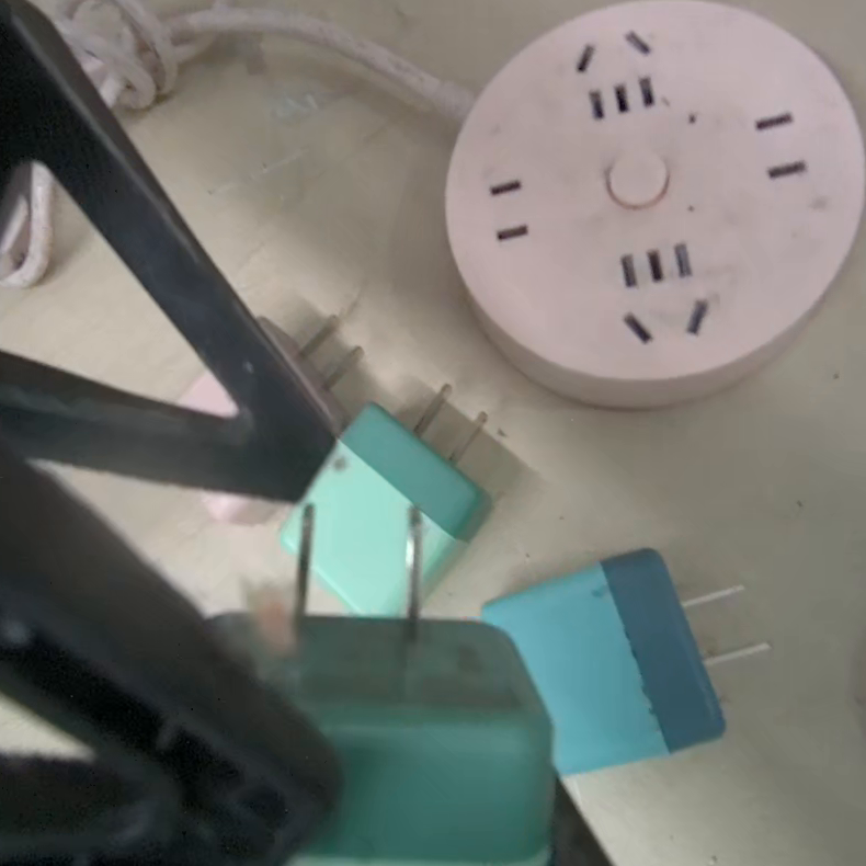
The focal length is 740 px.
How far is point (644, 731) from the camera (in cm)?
16.5
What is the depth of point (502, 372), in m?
0.220
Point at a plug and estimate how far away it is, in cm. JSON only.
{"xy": [378, 476], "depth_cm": 19.7}
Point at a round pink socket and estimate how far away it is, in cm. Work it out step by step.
Position in the image: (656, 170)
Opposite edges: (584, 15), (734, 380)
Span in pixels = sqrt((734 - 584)^2 + (380 - 15)^2) = 395 px
Actual span: about 10.2 cm
Distance = focal length * actual span / span in pixels = 740 * 10.2 / 395 = 19.1 cm
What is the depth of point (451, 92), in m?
0.210
